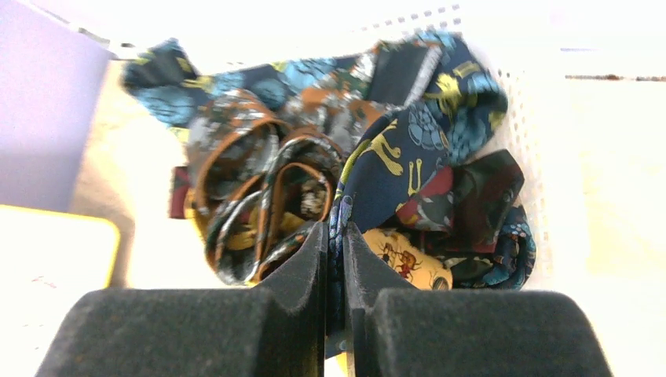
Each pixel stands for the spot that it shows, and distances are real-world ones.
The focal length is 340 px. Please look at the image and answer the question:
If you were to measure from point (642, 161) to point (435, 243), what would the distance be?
0.620 ft

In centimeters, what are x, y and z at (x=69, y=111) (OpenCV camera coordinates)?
(-42.9, -13.1, 53.5)

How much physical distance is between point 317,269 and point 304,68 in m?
0.231

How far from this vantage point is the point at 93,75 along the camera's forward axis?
1.831ft

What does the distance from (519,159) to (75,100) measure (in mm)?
640

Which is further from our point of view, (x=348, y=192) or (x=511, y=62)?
(x=511, y=62)

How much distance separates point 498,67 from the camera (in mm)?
256

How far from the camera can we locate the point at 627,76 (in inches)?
11.29

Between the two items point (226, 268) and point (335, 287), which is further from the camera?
point (226, 268)

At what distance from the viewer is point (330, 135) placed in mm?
269

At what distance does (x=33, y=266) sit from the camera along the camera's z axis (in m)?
0.402

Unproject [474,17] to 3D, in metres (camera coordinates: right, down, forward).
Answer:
(0.099, -0.129, 0.246)

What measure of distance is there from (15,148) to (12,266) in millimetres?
193

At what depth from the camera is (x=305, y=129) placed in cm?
25.2

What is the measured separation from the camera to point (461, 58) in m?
0.243

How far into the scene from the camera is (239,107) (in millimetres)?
270

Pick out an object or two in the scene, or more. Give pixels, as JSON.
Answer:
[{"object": "orange-yellow tie", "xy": [404, 263]}, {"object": "dark brown tie", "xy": [259, 181]}, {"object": "dark navy tie", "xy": [393, 157]}]

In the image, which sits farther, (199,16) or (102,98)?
(102,98)
